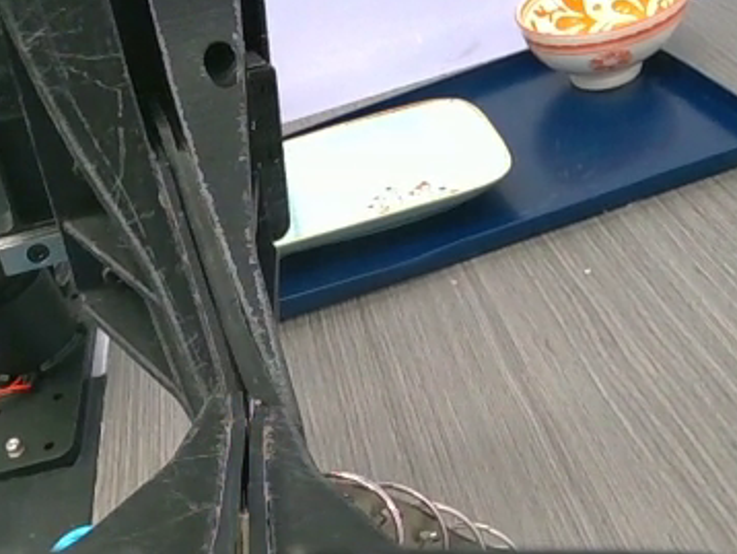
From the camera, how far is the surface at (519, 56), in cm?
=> 65.7 cm
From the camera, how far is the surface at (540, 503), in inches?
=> 13.8 in
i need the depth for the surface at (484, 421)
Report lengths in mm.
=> 392 mm
